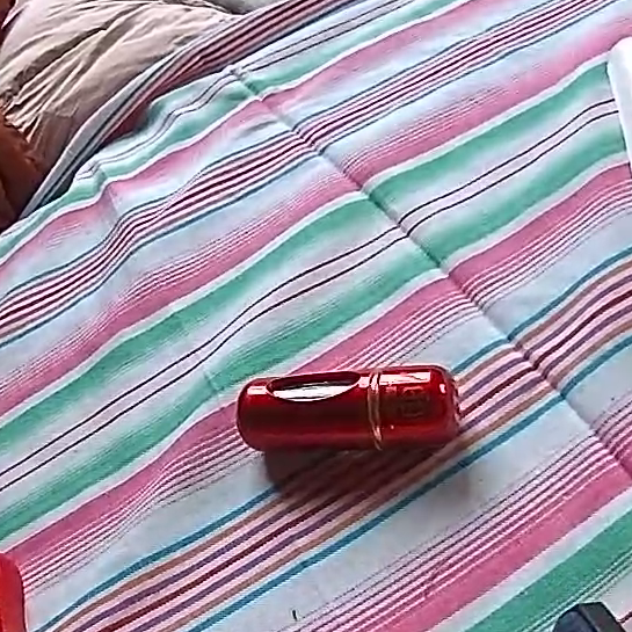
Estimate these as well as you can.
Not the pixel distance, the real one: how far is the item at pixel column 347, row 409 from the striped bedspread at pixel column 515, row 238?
10.8 cm
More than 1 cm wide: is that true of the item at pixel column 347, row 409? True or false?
true
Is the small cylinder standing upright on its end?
No, it's lying on its side.
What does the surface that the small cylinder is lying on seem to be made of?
Woven fabric
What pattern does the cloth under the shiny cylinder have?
It has stripes of different widths in colours such as pink, green, white and blue.
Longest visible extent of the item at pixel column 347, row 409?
7.3 cm
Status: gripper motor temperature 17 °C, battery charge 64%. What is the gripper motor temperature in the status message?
The gripper motor temperature is 17 °C.
